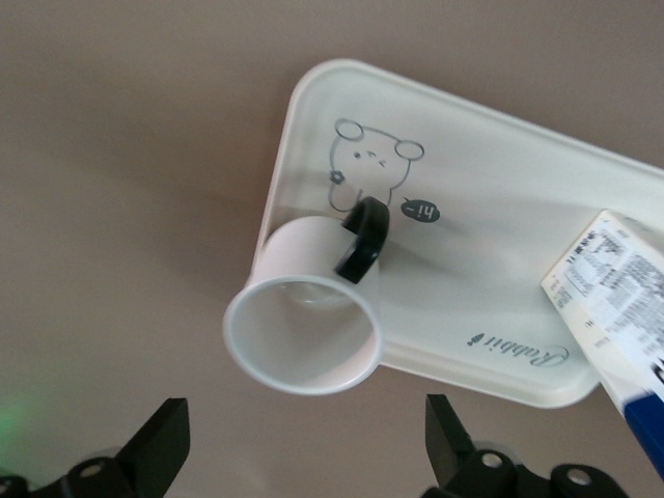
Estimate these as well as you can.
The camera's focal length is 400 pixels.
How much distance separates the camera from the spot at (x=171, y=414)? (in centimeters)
13.5 cm.
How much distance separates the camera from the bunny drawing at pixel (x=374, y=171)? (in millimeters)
271 mm.
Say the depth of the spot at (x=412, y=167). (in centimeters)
26.7 cm.
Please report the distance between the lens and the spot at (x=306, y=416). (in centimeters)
41.0 cm.
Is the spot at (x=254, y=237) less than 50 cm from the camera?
Yes.
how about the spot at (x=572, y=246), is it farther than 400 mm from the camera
No.
